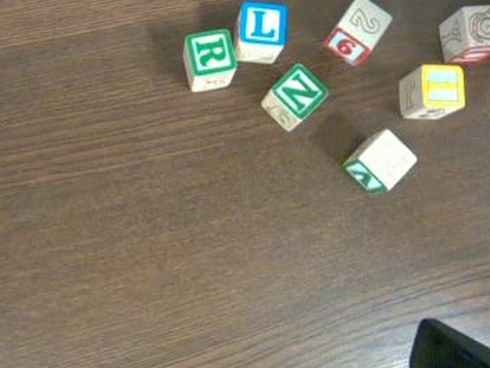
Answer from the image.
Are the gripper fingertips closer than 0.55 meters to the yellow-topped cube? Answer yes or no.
Yes
